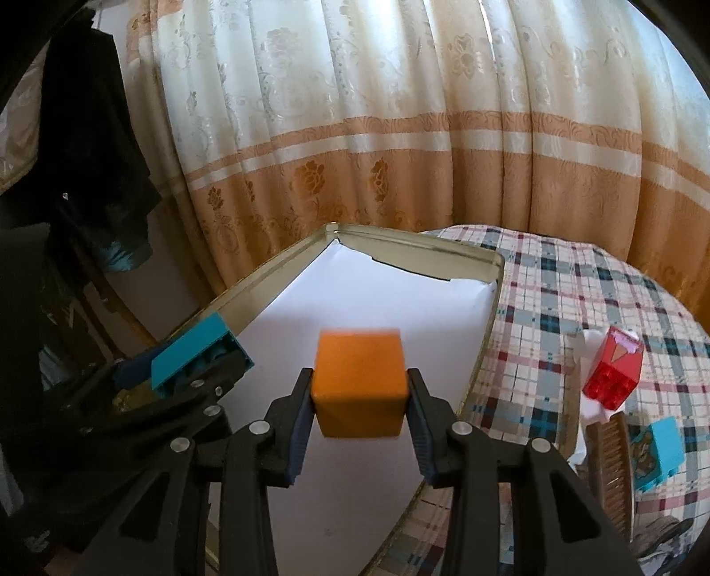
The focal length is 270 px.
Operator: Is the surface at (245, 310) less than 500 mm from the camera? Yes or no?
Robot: yes
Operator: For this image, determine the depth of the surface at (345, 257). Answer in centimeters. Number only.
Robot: 30.5
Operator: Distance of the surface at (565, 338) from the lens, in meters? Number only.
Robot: 0.190
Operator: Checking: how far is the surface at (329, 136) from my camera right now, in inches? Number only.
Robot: 20.2
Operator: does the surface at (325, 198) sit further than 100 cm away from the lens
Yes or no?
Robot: no
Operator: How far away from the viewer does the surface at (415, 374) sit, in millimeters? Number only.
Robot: 108
